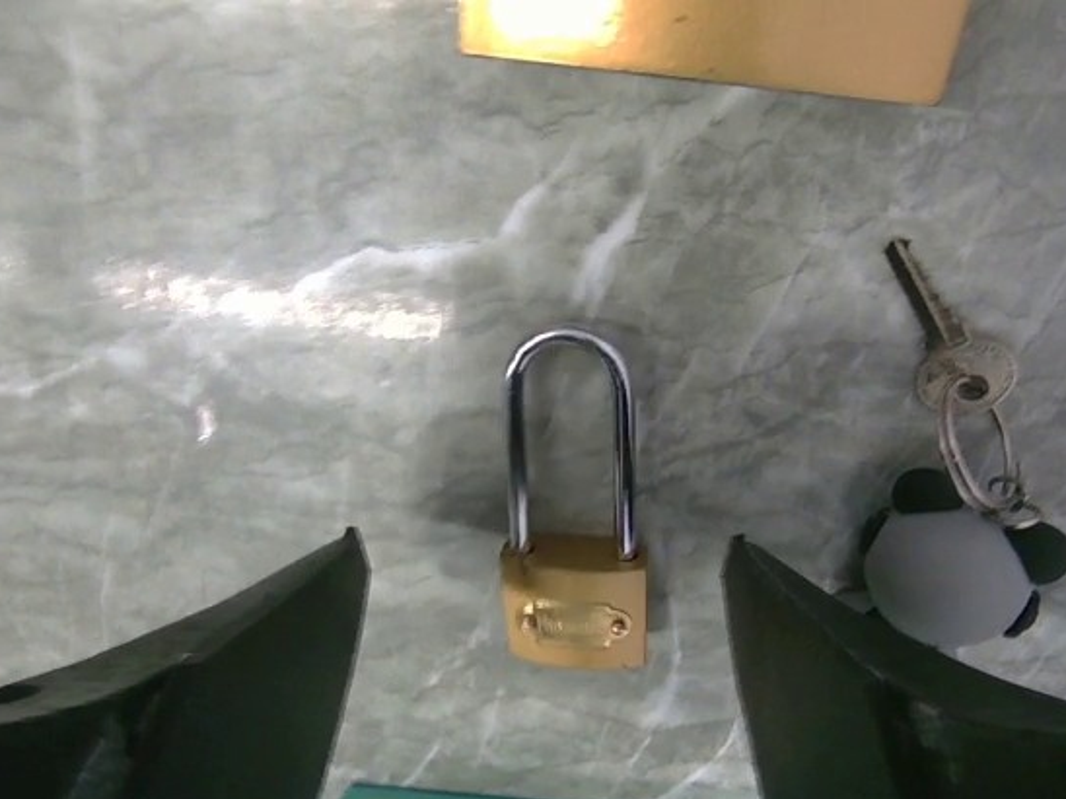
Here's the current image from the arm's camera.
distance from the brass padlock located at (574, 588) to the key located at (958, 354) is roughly 0.082 metres
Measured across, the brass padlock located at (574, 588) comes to 0.025 metres.
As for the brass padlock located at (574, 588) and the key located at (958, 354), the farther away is the brass padlock.
